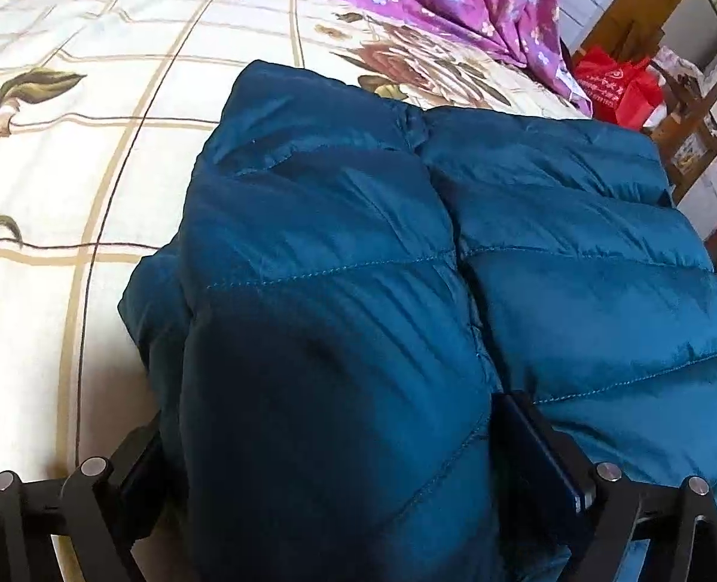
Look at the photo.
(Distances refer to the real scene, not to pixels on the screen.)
Can you estimate how far point <155, 331> is from point <455, 386>? No need to be exact. Spell it out. Answer: eighty-nine millimetres
What is the depth value of point <326, 313>? No need to be exact. Spell it out. Answer: eighty-seven millimetres
If I'm looking through this camera, how far away is point <557, 412>? No need to be exact. Spell it out. Answer: one hundred five millimetres
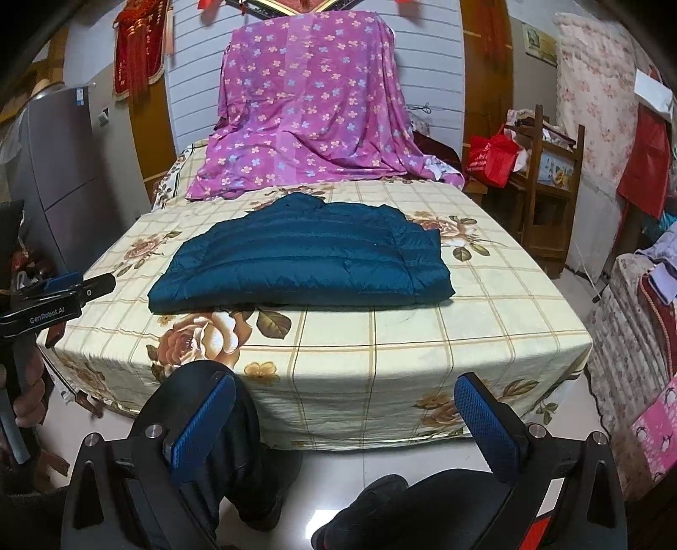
Can you estimate how far point <361, 122> is from point <337, 138>? No need to be exact. Spell it out. Answer: one hundred forty-nine millimetres
What is the depth value of point <361, 122>? No need to be exact. Spell it out. Answer: one thousand seventy-seven millimetres
If I'm looking through this camera, how far away is point <403, 110>? No need to be exact. Spell it out. Answer: one thousand thirteen millimetres
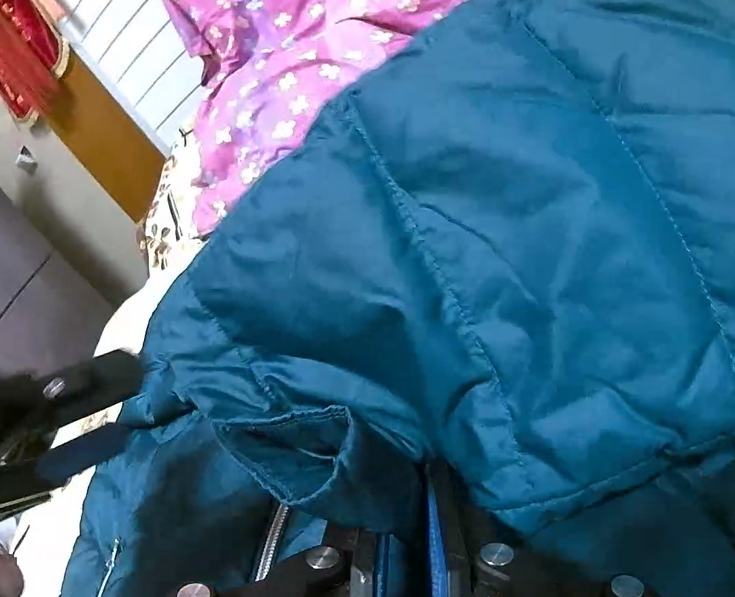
Can you estimate how far point <155, 486> is from point <460, 136>? No need to be exact. Spell it out. Answer: two hundred forty-six millimetres
What is the depth value of point <77, 236>? No need to be exact. Spell it out. Answer: one thousand five hundred sixty-eight millimetres
If I'm looking through this camera, how far away is point <394, 17>? No need to be exact. Spell it out. Answer: seven hundred forty-nine millimetres
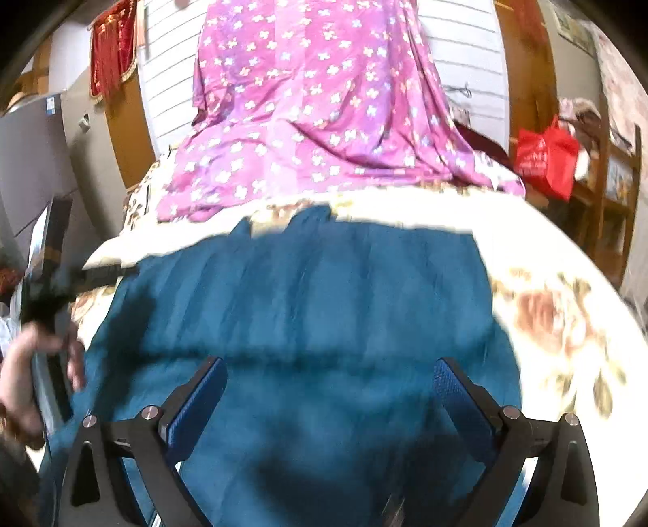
Can you estimate how far point <252, 99> is from point <442, 129>? No need to be exact. Spell it out. Answer: seven hundred twenty-one millimetres
What is the depth value of point <252, 99>? No need to be exact. Spell it out. Answer: seven hundred forty-three millimetres
If I'm looking through this camera, how far away is point <142, 318>? No need to be exact. Spell it out. Answer: two hundred fifty-five millimetres
